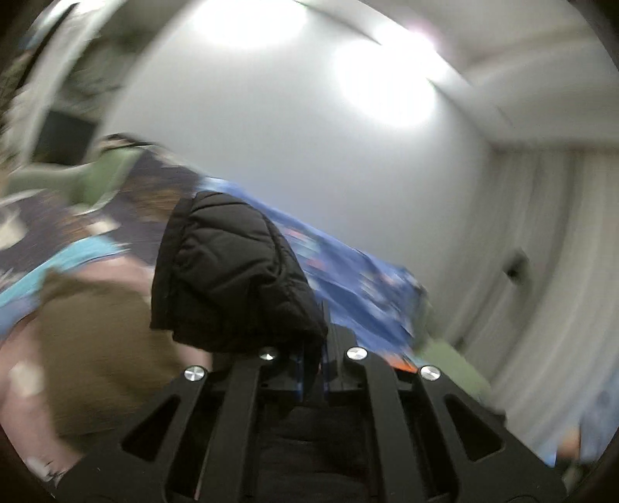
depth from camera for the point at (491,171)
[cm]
roughly 172.9 cm
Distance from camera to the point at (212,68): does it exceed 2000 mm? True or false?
false
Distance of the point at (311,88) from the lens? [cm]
roughly 132.4 cm
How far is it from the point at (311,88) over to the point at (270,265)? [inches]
roughly 63.7 in
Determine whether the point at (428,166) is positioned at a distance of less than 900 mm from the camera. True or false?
false
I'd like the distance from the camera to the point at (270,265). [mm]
roughly 97 mm
